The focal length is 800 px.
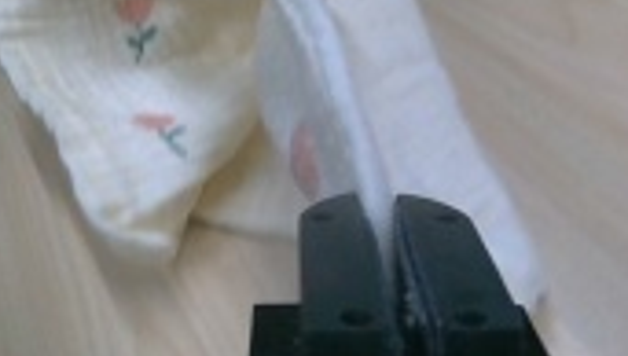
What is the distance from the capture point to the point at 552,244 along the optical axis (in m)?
0.21

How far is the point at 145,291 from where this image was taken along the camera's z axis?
244 mm

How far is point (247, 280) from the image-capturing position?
23.5 cm

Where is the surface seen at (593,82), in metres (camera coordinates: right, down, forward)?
(0.087, -0.030, 0.250)

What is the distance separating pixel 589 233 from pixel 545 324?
3.1 centimetres

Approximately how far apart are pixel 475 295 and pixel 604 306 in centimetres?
12.6

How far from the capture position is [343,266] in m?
0.09

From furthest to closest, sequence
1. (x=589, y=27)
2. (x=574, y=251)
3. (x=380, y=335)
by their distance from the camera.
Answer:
(x=589, y=27) > (x=574, y=251) > (x=380, y=335)

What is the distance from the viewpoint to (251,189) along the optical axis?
25.2 centimetres

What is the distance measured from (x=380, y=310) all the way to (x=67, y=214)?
22.0cm

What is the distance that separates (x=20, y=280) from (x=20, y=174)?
57 mm

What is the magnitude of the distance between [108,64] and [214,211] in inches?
2.27

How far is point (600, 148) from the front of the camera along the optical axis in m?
0.23

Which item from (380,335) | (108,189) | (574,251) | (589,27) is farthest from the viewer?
(589,27)

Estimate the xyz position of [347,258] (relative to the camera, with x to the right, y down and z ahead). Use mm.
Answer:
(4, 9, 92)

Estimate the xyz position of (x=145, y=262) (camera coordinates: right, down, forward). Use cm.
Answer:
(-5.2, 2.6, 24.6)

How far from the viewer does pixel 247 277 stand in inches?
9.30

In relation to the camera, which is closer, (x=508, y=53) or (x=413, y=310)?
(x=413, y=310)

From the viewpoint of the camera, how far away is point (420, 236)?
0.322 ft

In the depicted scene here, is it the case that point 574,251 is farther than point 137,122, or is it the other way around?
point 137,122

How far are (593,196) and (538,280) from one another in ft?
0.11

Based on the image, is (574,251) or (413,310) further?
(574,251)

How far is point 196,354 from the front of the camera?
0.22m
